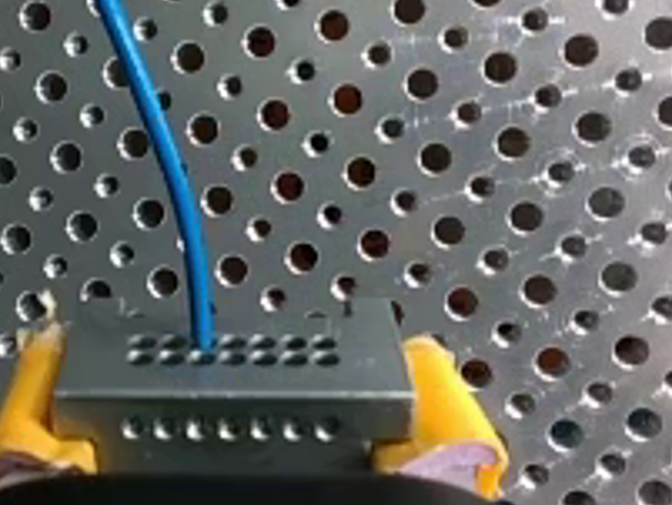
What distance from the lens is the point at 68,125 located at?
10.86 inches

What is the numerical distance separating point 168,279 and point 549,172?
0.11 meters

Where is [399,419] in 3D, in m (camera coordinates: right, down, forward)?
(0.007, 0.019, 0.115)

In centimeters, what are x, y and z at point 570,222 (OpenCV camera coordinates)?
(6.1, -0.8, 27.6)

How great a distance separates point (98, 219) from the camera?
28.0cm

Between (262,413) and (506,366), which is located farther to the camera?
(506,366)

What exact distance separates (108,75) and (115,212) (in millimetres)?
39

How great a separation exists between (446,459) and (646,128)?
0.18 metres

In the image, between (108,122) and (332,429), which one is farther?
(108,122)

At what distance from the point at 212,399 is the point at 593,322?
19.0 cm

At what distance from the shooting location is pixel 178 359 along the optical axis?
11.5 centimetres

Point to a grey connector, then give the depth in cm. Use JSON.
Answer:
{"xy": [235, 382], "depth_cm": 11.2}

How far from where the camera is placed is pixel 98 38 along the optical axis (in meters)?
0.27

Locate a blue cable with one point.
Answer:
(152, 112)

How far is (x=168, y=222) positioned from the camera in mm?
279

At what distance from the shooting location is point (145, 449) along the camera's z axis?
0.369 feet

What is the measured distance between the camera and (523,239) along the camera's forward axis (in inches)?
10.88

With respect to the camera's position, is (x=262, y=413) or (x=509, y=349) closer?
(x=262, y=413)

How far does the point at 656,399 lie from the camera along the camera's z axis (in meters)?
0.28
